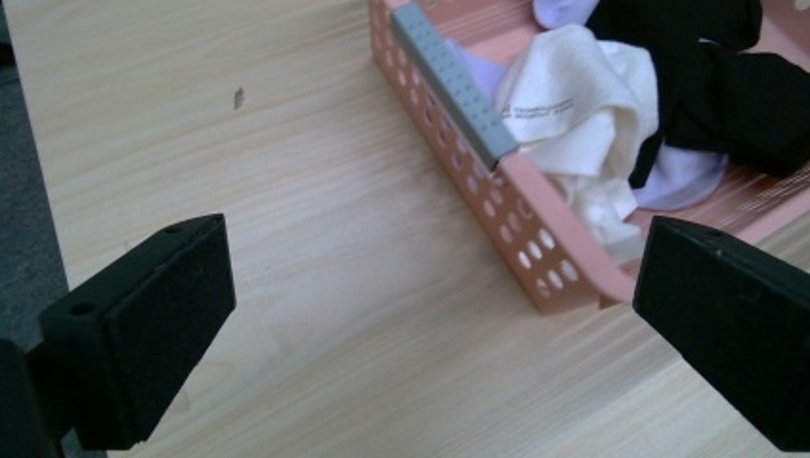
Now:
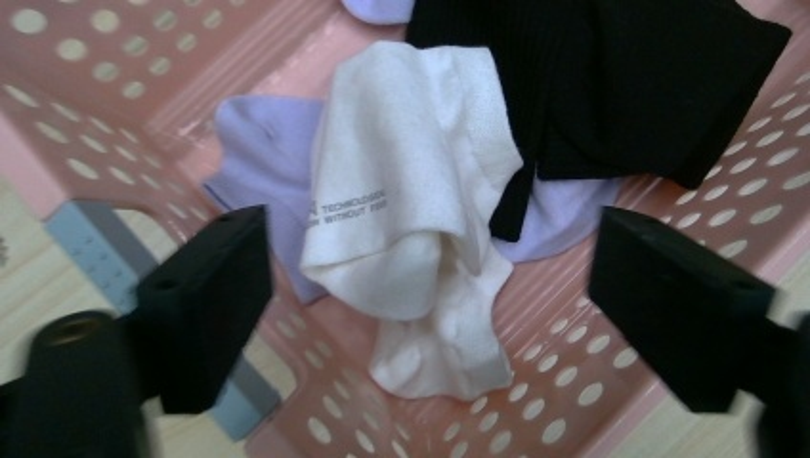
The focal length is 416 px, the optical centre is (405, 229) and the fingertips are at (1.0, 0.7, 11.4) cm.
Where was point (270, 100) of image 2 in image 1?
[474, 54]
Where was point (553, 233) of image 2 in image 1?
[671, 190]
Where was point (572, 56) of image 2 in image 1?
[698, 73]
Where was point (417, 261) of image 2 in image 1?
[600, 131]
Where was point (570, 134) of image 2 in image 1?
[695, 115]
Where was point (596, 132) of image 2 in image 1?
[716, 118]
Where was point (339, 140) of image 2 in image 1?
[534, 71]
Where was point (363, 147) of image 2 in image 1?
[554, 77]
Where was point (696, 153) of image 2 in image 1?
[794, 146]
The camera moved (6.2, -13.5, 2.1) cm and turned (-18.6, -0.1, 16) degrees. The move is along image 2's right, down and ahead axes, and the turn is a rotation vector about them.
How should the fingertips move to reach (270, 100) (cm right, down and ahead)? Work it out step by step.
In image 1: (474, 54)
Lens distortion: small
Corrected for the turn = (474, 54) rotated by (18.6, 0.1, -16) degrees = (406, -153)
Parallax in y = -153 - 100 = -253 px
Pixels from centre = -153 - 229 = -382 px
Depth = (focal length * move down - pixels from centre * move ahead) / parallax = (416 * (-13.5) - (-382) * 2.1) / (-253) = (-5616 - (-802.2)) / (-253) = -4813.8 / (-253) = 19.0 cm
Right of the camera = (x - centre x) * depth / focal length = (270 - 405) * 19.0 / 416 = -6.2 cm
Down from the camera = (y - centre y) * depth / focal length = (100 - 229) * 19.0 / 416 = -5.9 cm
From the fingertips = (right, down, depth) - fingertips = (-6.2, -5.9, 19.0) - (1.0, 0.7, 11.4) = (-7.2, -6.6, 7.6) cm
If I closed now, would that point be between the fingertips? no
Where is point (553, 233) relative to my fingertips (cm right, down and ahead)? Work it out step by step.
In image 1: (671, 190)
Lens distortion: small
Corrected for the turn = (671, 190) rotated by (18.6, 0.1, -16) degrees = (661, -39)
Parallax in y = -39 - 233 = -272 px
Pixels from centre = -39 - 229 = -268 px
Depth = (focal length * move down - pixels from centre * move ahead) / parallax = (416 * (-13.5) - (-268) * 2.1) / (-272) = (-5616 - (-562.8)) / (-272) = -5053.2 / (-272) = 18.6 cm
Right of the camera = (x - centre x) * depth / focal length = (553 - 405) * 18.6 / 416 = 6.6 cm
Down from the camera = (y - centre y) * depth / focal length = (233 - 229) * 18.6 / 416 = 0.2 cm
From the fingertips = (right, down, depth) - fingertips = (6.6, 0.2, 18.6) - (1.0, 0.7, 11.4) = (5.6, -0.5, 7.2) cm
If I closed now, would that point be between the fingertips? no
